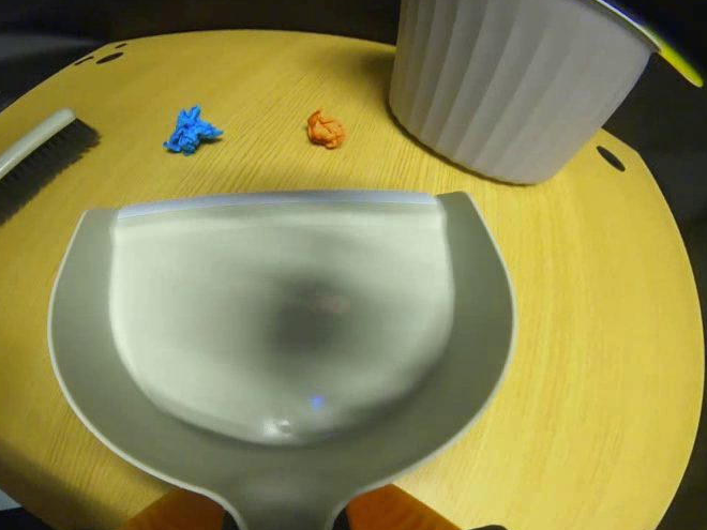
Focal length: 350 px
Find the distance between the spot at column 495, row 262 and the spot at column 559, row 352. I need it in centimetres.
10.8 centimeters or so.
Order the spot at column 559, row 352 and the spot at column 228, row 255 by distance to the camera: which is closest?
The spot at column 228, row 255 is the nearer one.
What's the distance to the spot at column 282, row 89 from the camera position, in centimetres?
The camera is 30.7 centimeters from the spot at column 282, row 89.
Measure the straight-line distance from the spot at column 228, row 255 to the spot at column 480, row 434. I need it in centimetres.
It's about 17.9 centimeters.
